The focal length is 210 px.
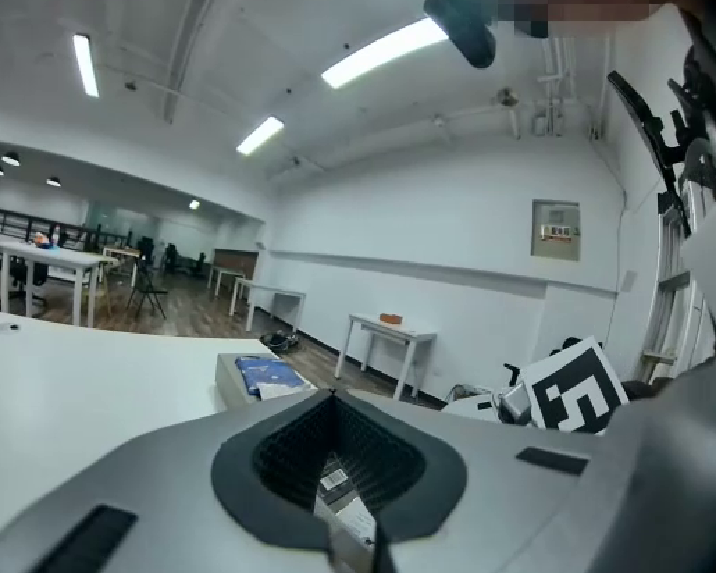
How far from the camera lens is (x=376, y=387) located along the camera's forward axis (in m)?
2.246

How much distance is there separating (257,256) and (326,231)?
2382 mm

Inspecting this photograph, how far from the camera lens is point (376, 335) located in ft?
8.732

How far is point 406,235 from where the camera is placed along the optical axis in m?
2.523

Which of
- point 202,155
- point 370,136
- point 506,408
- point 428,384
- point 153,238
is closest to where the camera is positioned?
point 506,408

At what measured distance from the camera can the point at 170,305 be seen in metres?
2.729

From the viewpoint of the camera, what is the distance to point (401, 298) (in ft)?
8.373

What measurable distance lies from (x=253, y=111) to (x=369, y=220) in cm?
253.6

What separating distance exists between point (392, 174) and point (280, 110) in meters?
1.939

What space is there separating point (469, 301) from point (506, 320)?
416 millimetres

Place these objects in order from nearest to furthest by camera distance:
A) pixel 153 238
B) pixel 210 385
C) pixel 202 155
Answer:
1. pixel 210 385
2. pixel 202 155
3. pixel 153 238

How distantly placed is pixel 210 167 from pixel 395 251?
13.009ft

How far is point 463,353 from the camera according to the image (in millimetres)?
2041

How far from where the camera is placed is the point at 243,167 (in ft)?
12.523

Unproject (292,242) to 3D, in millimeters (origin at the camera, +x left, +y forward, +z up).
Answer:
(1261, 3922, 863)

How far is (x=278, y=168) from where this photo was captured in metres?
3.958

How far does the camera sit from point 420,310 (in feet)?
7.845

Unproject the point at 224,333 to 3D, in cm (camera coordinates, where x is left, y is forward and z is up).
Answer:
(180.0, 248.3, -64.4)

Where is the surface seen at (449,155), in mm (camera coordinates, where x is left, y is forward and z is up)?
(-1156, 2279, 1593)

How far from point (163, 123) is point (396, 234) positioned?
4690 mm

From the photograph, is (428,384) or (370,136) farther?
(370,136)

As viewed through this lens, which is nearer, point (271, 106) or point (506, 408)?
point (506, 408)
